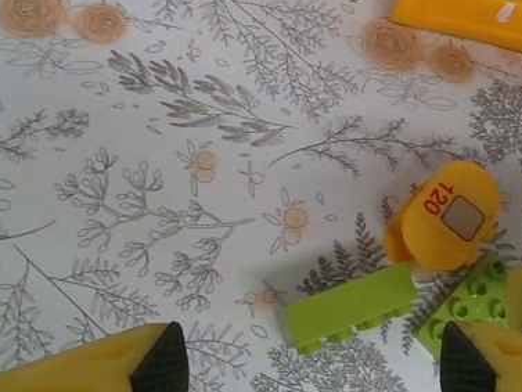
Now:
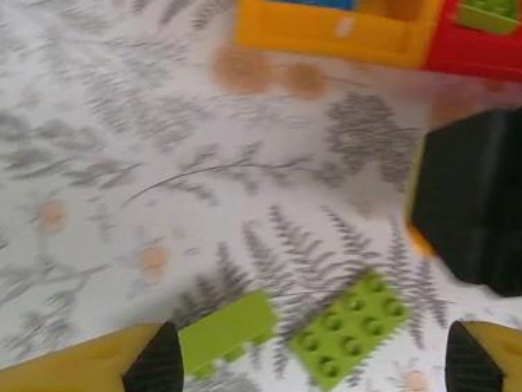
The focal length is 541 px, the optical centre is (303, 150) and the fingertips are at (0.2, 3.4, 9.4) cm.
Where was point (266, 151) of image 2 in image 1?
[409, 129]
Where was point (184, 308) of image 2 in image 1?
[320, 271]
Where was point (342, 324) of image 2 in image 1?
[468, 311]
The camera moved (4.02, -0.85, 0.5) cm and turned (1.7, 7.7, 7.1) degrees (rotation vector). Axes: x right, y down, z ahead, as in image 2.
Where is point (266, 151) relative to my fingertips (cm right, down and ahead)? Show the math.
Same point in image 1: (409, 129)
Lens distortion: small
Without the rotation = (409, 129) rotated by (-1.7, -7.7, -7.1) degrees = (333, 137)
Disparity in x = 333 - 266 = 67 px
Pixels from centre = 333 - 303 = 30 px
Depth = (focal length * move right - pixels from centre * move ahead) / disparity = (541 * 4.02 - 30 * 0.5) / 67 = (2174.82 - 15) / 67 = 2159.82 / 67 = 32.2 cm
Right of the camera = (x - centre x) * depth / focal length = (266 - 303) * 32.2 / 541 = -2.2 cm
Down from the camera = (y - centre y) * depth / focal length = (151 - 150) * 32.2 / 541 = 0.1 cm
Offset = (right, down, depth) - fingertips = (-2.2, 0.1, 32.2) - (0.2, 3.4, 9.4) = (-2.4, -3.3, 22.8) cm
Between the fingers? no
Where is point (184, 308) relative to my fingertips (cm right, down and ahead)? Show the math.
Same point in image 1: (320, 271)
Lens distortion: small
Without the rotation = (320, 271) rotated by (-1.7, -7.7, -7.1) degrees = (263, 290)
Disparity in x = 263 - 184 = 79 px
Pixels from centre = 263 - 303 = -40 px
Depth = (focal length * move right - pixels from centre * move ahead) / disparity = (541 * 4.02 - (-40) * 0.5) / 79 = (2174.82 - (-20)) / 79 = 2194.82 / 79 = 27.8 cm
Right of the camera = (x - centre x) * depth / focal length = (184 - 303) * 27.8 / 541 = -6.1 cm
Down from the camera = (y - centre y) * depth / focal length = (308 - 150) * 27.8 / 541 = 8.1 cm
Offset = (right, down, depth) - fingertips = (-6.1, 8.1, 27.8) - (0.2, 3.4, 9.4) = (-6.3, 4.7, 18.4) cm
Between the fingers? no
